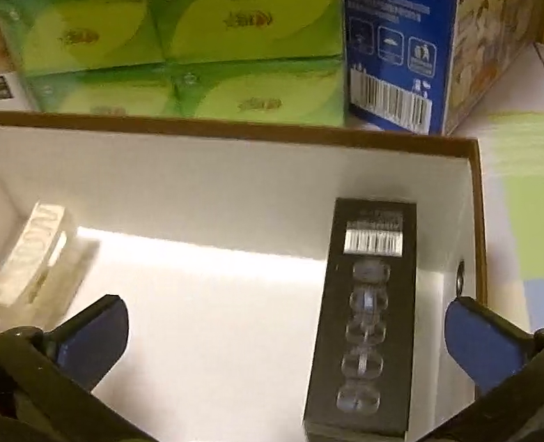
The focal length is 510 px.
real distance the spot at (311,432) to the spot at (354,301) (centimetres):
6.4
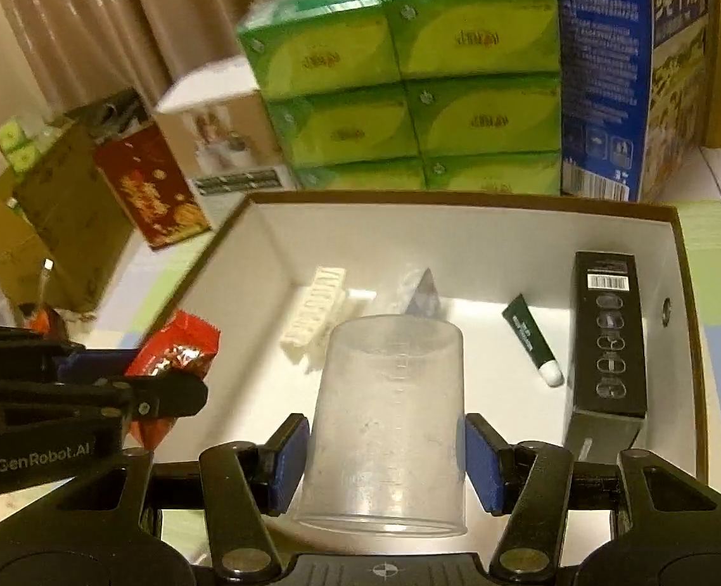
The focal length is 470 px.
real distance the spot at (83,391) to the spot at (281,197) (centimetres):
27.5
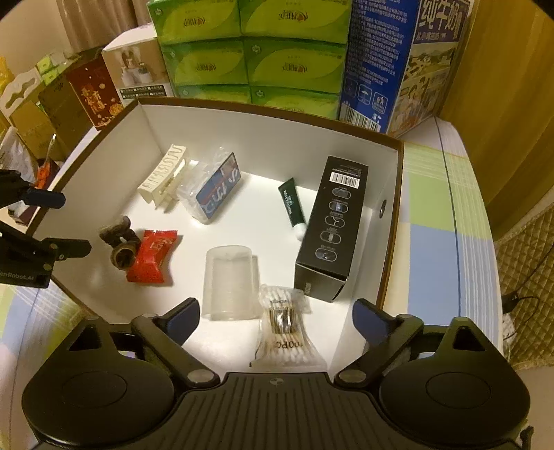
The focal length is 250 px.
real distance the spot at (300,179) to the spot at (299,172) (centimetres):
1.3
